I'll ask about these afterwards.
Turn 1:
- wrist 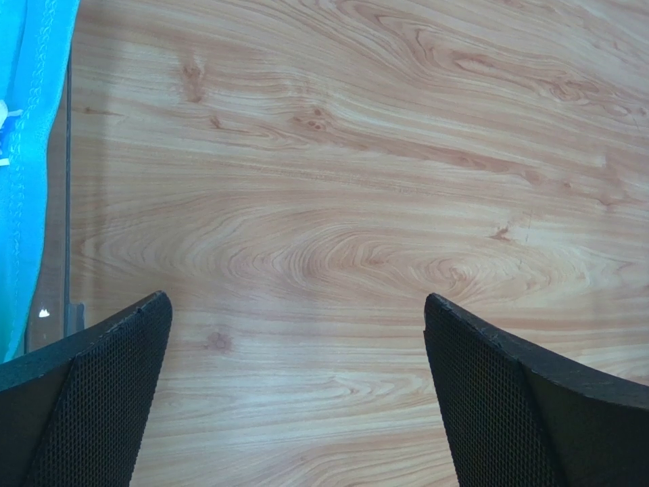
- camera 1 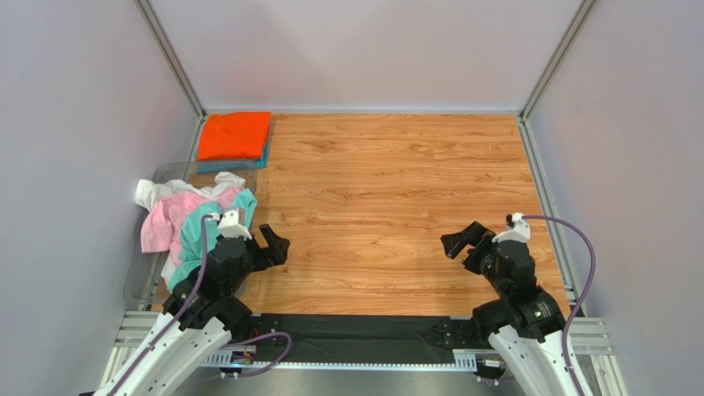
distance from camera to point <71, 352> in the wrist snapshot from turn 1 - 8.8 cm
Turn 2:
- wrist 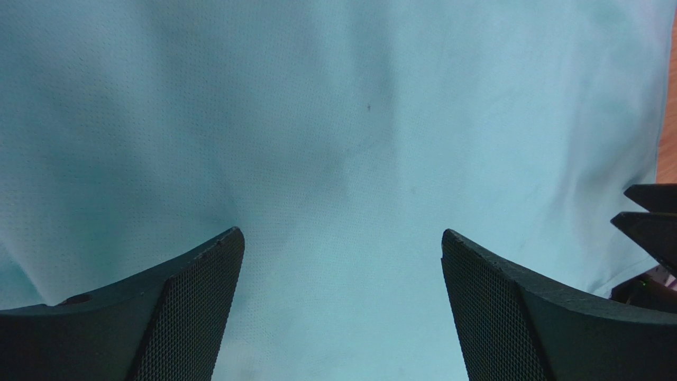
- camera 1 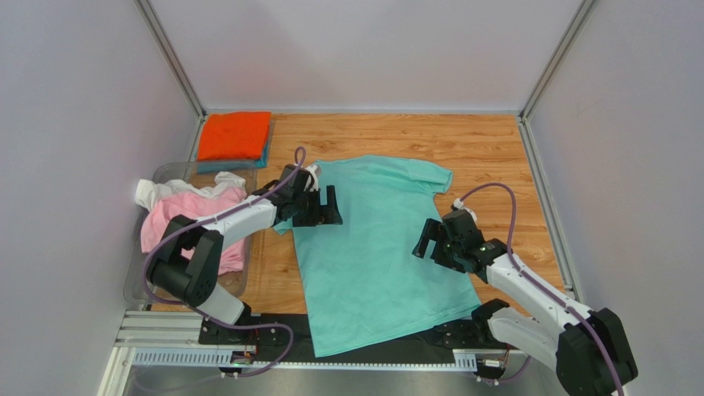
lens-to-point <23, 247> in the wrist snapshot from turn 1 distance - 21.4 cm
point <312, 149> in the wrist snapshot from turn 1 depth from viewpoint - 31.7 cm
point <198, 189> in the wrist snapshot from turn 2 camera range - 15.6 cm
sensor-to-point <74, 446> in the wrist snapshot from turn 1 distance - 8.2 cm
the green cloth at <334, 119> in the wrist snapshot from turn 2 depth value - 17.5 cm
